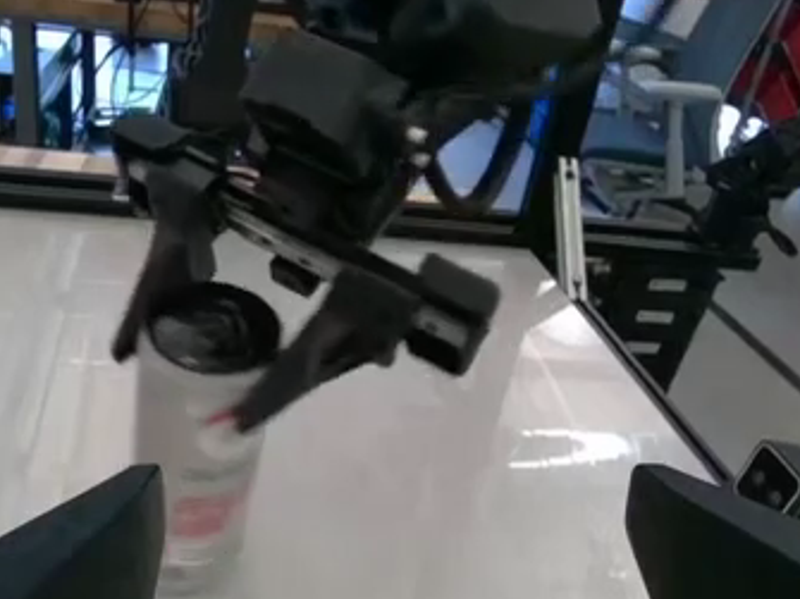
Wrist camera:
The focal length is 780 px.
Query: How far do I need to slide sideways to line up with the can seen at <211, 335> (meters)? Leave out the unit. Positive means left.
Result: +0.058
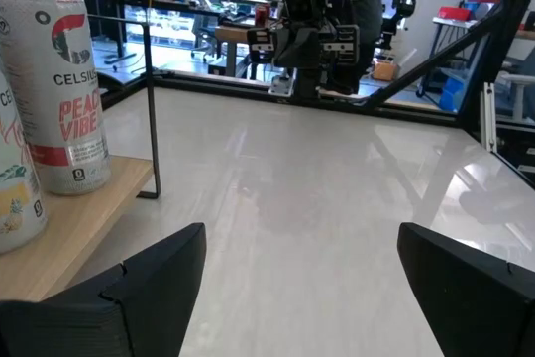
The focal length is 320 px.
Query: How far do I need to slide sideways to line up with the white can seen at <43, 28> (meters)? Leave out the unit. Count left as positive.
Result: +0.159
